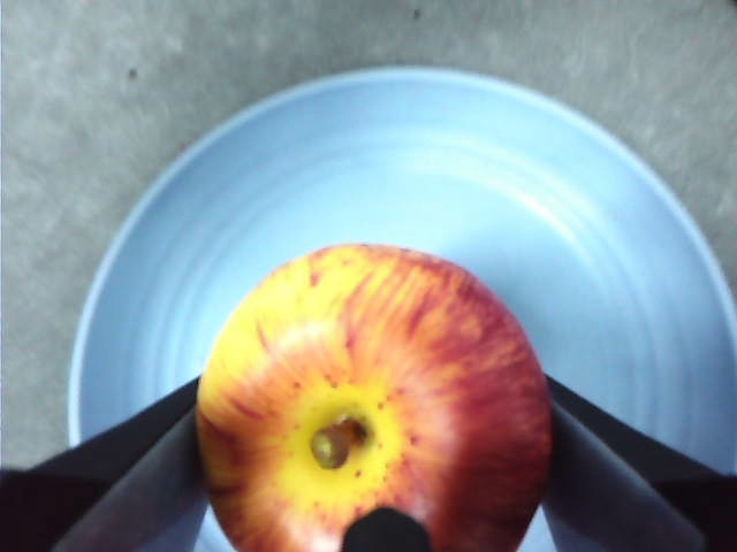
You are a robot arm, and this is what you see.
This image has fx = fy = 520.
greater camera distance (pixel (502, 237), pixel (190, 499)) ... pixel (502, 237)
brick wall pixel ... not found
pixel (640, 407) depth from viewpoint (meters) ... 0.166
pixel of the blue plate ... (461, 173)
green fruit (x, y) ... not visible
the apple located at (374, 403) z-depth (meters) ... 0.086
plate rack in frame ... N
